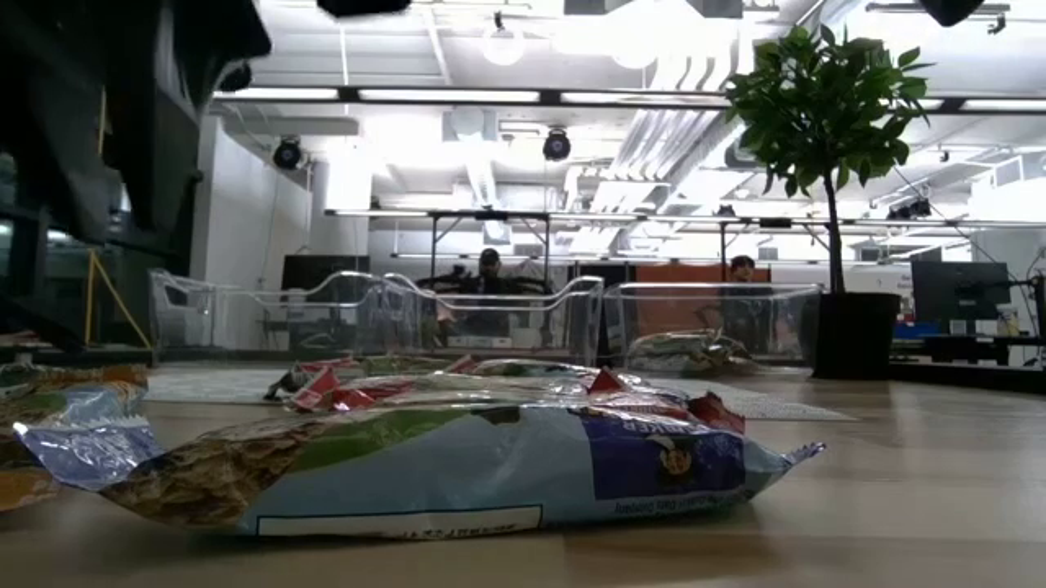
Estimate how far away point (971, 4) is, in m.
0.437
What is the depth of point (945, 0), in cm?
46.0
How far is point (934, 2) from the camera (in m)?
0.459
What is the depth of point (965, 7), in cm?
43.8
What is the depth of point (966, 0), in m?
0.430
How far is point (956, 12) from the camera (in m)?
0.441
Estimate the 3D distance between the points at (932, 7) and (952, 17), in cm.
2.2
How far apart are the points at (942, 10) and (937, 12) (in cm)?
0.4
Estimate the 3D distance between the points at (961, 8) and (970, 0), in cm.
0.9
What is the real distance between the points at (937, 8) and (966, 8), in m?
0.022
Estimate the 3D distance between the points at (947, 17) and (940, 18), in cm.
0.7
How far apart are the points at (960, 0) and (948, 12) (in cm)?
1.4
